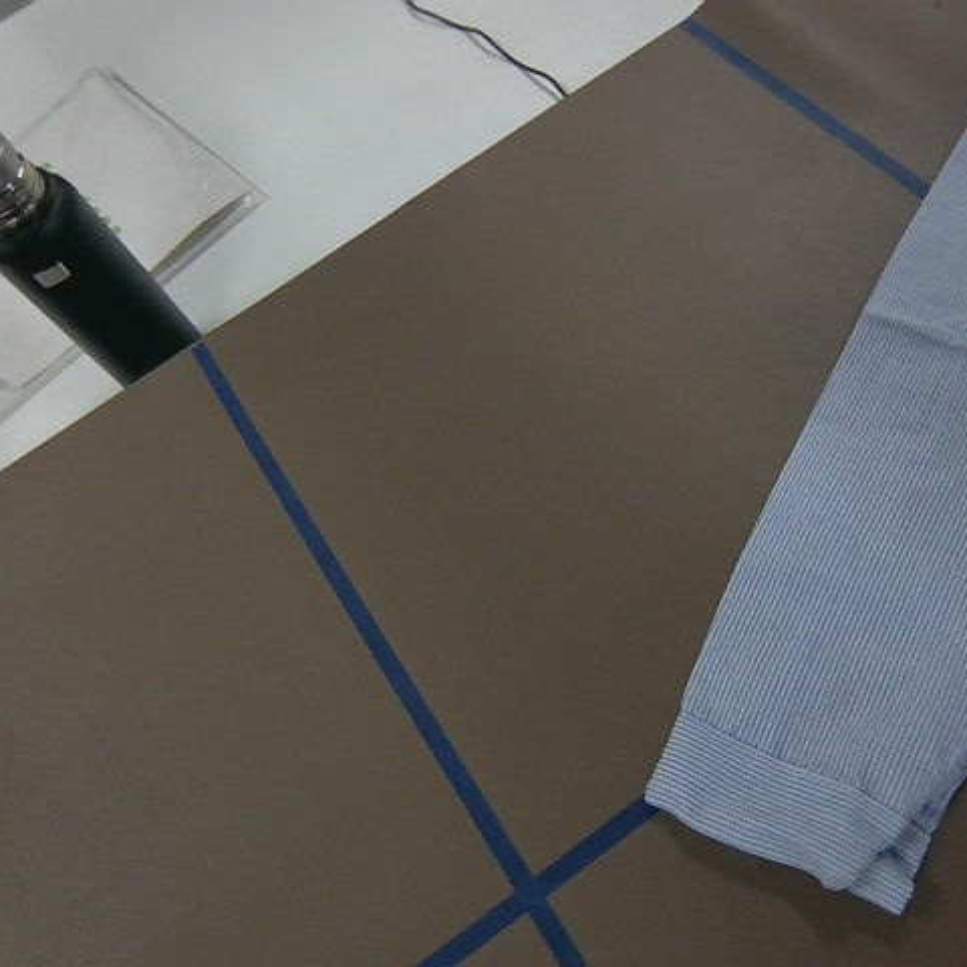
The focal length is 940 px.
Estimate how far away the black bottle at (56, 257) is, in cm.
58.9
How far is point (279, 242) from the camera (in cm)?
78.5
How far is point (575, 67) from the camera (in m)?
0.808
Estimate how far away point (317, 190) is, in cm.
80.5
